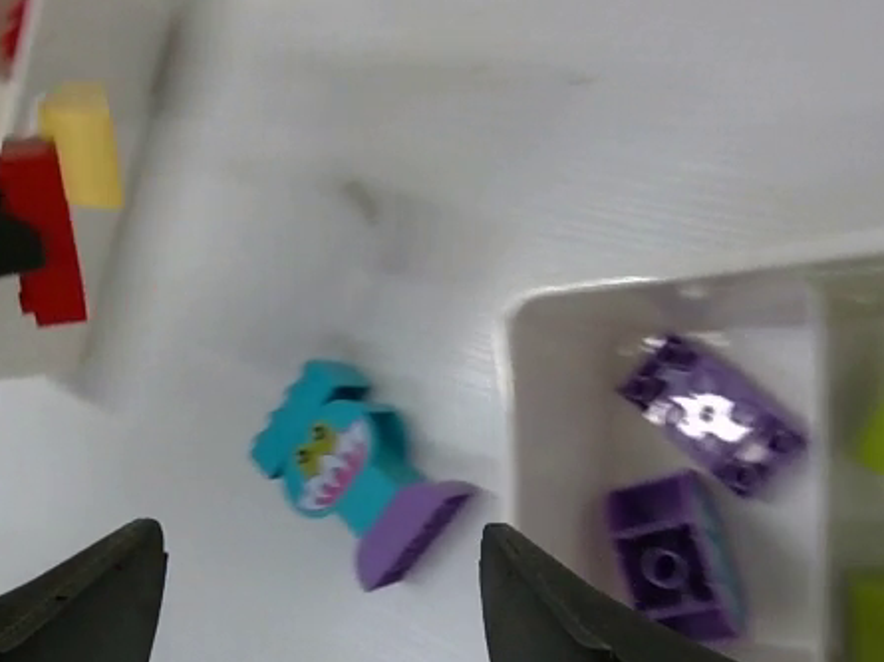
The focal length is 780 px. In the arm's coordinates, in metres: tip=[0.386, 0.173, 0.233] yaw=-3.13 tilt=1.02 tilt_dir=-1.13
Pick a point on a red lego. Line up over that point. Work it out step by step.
Red lego: pixel (24, 165)
Spot straight below the gripper: (602, 495)
Error right in the image ~ -0.154 m
Error up in the image ~ 0.115 m
Image right, in the arm's axes = (cos(yaw), sin(yaw)) = (cos(-3.13), sin(-3.13)) = (-1.000, -0.012)
Image up, in the arm's axes = (-sin(yaw), cos(yaw)) = (0.012, -1.000)
Move = error right * image right + error up * image up = -0.154 * (-1.000, -0.012) + 0.115 * (0.012, -1.000) = (0.155, -0.113) m
New position = tip + move = (0.386, 0.173) + (0.155, -0.113) = (0.541, 0.060) m
Length of the move = sqrt(0.155**2 + (-0.113)**2) = 0.192 m
Lined up to begin with (within 0.02 m)? 0.192 >= 0.02, so no
